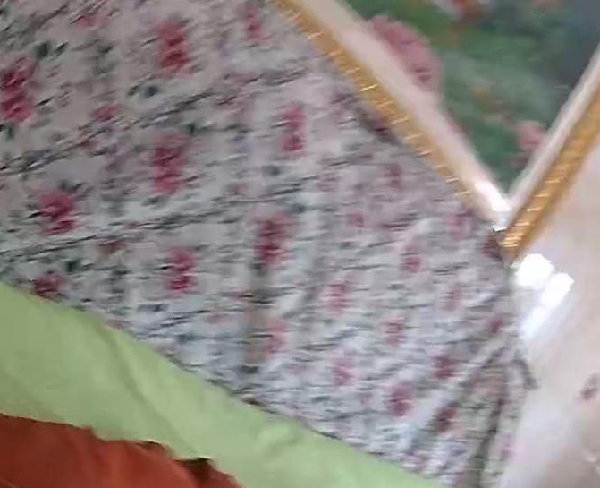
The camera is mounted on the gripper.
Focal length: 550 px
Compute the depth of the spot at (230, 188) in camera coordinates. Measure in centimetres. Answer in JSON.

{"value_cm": 53.9}

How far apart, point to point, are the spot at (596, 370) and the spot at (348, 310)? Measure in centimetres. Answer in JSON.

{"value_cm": 122.5}

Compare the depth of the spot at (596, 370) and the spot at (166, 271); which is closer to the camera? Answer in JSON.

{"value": "spot at (166, 271)"}

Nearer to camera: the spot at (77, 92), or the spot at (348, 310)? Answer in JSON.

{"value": "spot at (77, 92)"}

